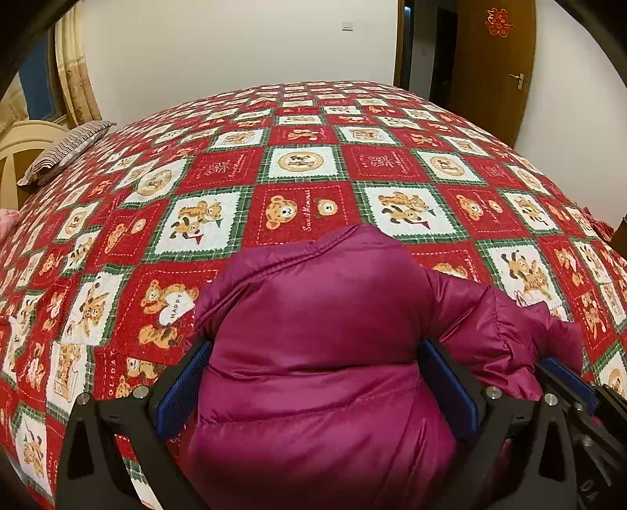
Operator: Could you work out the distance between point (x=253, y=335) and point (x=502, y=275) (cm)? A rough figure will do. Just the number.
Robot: 18
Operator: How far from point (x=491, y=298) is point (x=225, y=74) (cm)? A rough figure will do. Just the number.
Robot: 202
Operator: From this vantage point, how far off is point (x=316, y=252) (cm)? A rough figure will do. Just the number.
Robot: 8
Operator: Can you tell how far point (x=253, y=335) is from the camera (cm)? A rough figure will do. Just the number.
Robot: 8
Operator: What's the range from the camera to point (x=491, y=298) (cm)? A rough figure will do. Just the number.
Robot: 9
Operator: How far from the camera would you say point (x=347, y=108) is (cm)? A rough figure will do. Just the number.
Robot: 45
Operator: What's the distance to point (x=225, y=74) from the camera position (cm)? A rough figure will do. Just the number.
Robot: 126
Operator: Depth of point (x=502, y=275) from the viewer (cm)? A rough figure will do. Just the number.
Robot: 15
